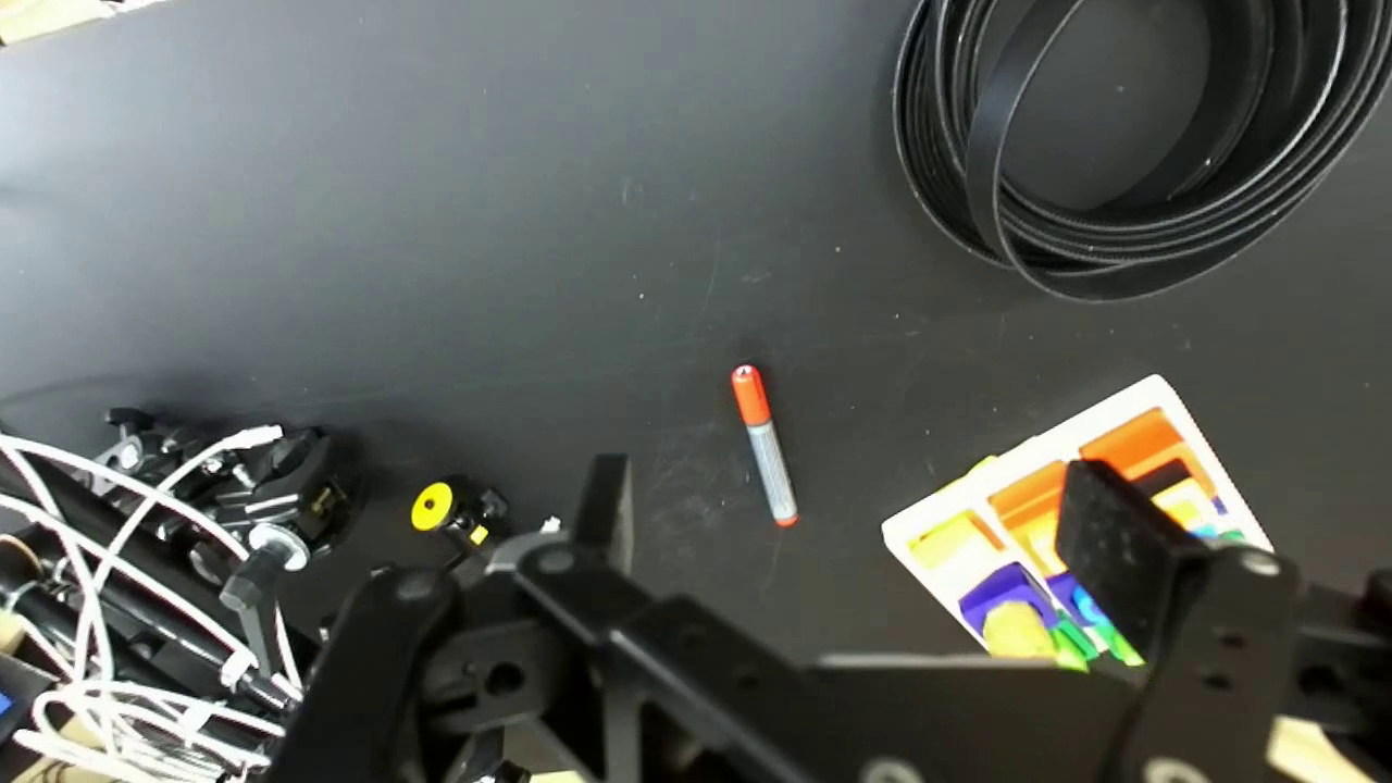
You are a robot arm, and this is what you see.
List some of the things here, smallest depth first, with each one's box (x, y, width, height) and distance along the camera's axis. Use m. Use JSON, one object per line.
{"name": "black coiled strap", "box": [894, 0, 498, 301], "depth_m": 0.382}
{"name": "black metal clamp", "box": [215, 431, 136, 240], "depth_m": 0.473}
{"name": "red and gray marker", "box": [732, 364, 66, 163], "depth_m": 0.507}
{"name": "yellow and black knob", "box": [411, 475, 98, 76], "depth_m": 0.569}
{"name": "colorful plastic block", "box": [959, 563, 97, 70], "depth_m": 0.575}
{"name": "colorful plastic block", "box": [982, 601, 74, 58], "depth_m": 0.582}

